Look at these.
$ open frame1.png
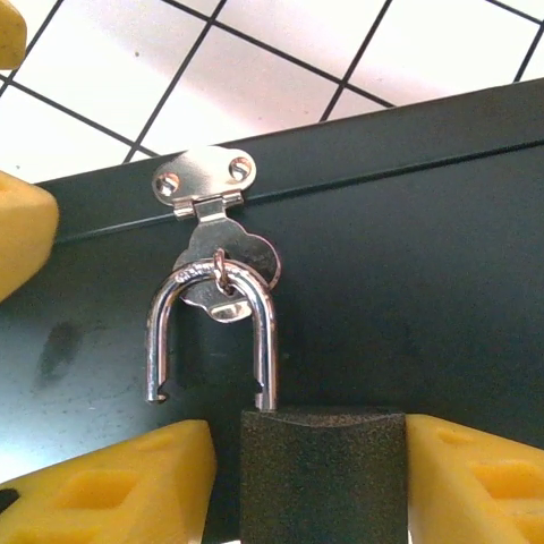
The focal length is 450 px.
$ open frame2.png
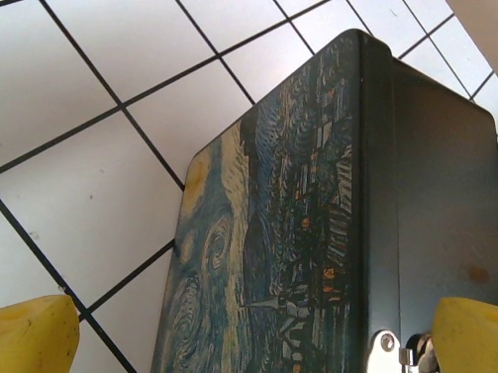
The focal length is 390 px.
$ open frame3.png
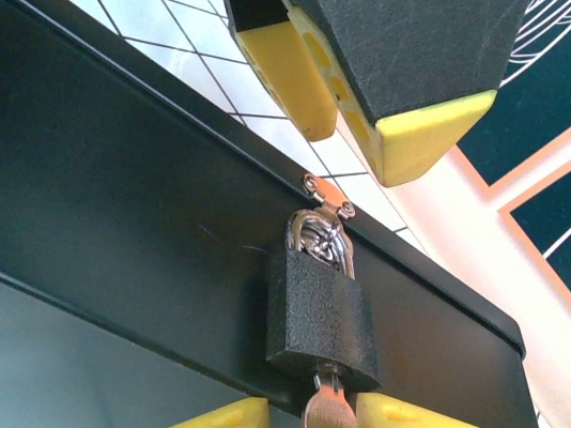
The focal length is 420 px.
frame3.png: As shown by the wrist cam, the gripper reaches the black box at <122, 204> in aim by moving up.
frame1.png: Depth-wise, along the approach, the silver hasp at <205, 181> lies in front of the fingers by 5.5 centimeters.
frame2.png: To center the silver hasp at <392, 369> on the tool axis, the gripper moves 3.7 centimeters right and 2.2 centimeters down.
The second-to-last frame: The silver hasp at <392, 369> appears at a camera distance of 10.5 centimeters.
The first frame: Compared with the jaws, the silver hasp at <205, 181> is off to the left.
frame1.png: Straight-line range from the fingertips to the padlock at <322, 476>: 0.8 centimeters.
